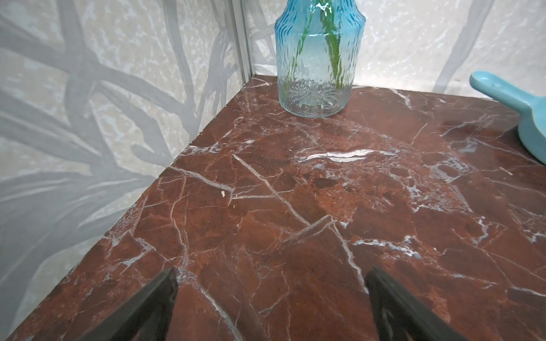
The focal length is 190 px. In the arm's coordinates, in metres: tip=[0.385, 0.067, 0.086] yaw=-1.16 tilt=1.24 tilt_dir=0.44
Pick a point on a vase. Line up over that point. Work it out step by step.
Vase: at (319, 27)
Where the gripper would land: (279, 310)
Gap right in the image ≈ 0.064 m
Gap up in the image ≈ 0.264 m
Image right, in the arm's axes = (cos(yaw), sin(yaw)) = (cos(-1.16), sin(-1.16)) = (0.399, -0.917)
Image up, in the arm's axes = (-sin(yaw), cos(yaw)) = (0.917, 0.399)
Move = gap right · image right + gap up · image up = 0.064 · (0.399, -0.917) + 0.264 · (0.917, 0.399) = (0.268, 0.047) m
New position = tip + move = (0.385, 0.067) + (0.268, 0.047) = (0.653, 0.114) m
Length of the move = √(0.268² + 0.047²) = 0.272 m
Lined up to begin with (within 0.02 m)? 0.272 ≥ 0.02, so no
